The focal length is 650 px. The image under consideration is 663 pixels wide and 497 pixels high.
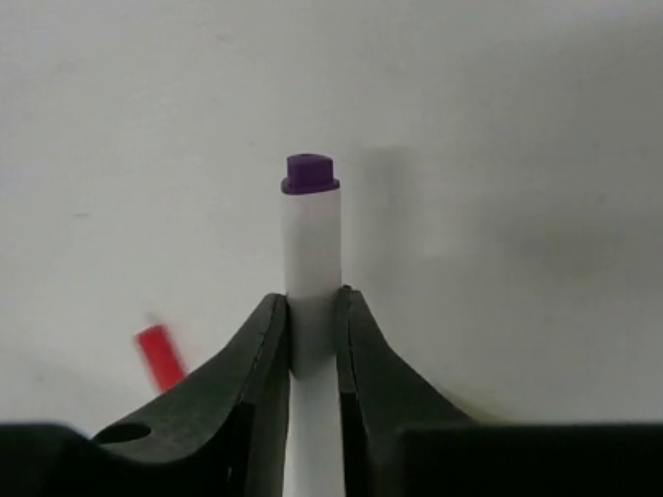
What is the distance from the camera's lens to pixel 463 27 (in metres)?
0.15

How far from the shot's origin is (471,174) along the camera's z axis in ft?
0.54

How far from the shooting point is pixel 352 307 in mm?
130

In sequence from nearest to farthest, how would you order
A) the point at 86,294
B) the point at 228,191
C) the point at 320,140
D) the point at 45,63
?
1. the point at 320,140
2. the point at 228,191
3. the point at 45,63
4. the point at 86,294

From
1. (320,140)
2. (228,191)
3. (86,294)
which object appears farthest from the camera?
(86,294)

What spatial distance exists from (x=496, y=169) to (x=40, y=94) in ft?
0.66

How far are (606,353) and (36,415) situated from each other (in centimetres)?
34.6

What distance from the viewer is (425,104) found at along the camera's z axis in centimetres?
16.5

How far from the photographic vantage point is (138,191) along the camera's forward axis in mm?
253

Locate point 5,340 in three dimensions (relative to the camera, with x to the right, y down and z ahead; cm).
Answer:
(-19.1, 5.4, 38.3)

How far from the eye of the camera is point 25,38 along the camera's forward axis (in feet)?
0.86

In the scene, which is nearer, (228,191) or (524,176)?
(524,176)

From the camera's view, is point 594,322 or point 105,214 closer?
point 594,322

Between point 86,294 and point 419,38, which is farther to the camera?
point 86,294

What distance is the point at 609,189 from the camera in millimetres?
145

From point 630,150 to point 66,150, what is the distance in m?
0.22

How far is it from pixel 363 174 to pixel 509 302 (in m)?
0.05

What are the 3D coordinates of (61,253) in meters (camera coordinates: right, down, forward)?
(-0.127, 0.002, 0.306)

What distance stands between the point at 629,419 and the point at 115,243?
20.5cm

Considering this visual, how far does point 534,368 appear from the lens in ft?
0.57

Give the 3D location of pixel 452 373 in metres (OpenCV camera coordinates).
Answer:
(0.035, 0.036, 0.192)

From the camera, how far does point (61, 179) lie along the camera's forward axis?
284 millimetres

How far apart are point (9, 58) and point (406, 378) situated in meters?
0.26
